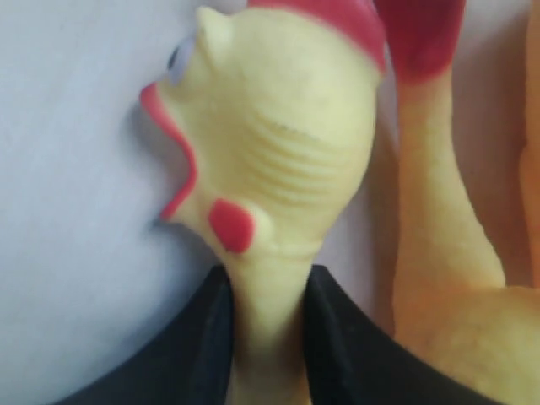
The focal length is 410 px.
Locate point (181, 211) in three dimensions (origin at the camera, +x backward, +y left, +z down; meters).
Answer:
(-0.100, 0.021, 0.007)

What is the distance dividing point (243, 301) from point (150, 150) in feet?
0.16

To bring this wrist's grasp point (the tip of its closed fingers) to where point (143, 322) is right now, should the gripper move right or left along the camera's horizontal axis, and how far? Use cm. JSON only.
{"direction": "left", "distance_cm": 3.6}

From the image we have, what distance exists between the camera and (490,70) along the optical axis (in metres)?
0.14

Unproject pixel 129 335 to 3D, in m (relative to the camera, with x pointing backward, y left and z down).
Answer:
(-0.122, 0.041, 0.044)

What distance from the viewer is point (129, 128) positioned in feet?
0.37

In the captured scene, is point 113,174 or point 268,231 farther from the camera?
point 113,174

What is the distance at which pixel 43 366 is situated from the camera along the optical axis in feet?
0.39

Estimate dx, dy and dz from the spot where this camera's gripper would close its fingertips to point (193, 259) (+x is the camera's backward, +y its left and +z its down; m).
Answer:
(-0.004, 0.022, -0.010)

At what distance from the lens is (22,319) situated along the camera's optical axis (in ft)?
0.37

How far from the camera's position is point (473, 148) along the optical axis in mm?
149

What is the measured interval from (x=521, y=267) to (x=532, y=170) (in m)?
0.05

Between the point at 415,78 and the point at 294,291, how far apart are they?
0.214ft

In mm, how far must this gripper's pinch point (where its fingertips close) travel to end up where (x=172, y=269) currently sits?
29

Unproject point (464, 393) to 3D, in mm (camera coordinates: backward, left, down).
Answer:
(-60, -28, 30)

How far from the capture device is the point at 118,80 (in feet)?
0.36

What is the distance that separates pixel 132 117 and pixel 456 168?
92 mm

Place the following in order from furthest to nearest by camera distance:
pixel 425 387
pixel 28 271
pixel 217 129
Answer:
pixel 28 271
pixel 217 129
pixel 425 387

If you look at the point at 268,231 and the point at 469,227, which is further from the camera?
the point at 469,227

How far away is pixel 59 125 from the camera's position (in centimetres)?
10.9

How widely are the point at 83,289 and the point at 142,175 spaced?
0.04 m

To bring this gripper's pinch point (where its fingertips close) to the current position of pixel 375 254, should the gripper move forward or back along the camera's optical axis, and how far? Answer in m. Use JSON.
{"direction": "forward", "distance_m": 0.024}

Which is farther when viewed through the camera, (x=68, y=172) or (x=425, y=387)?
(x=68, y=172)

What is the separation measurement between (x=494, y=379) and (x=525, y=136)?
9.4cm

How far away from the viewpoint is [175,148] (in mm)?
116

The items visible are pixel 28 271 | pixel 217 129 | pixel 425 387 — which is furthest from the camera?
pixel 28 271

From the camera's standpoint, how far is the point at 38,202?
0.364 feet
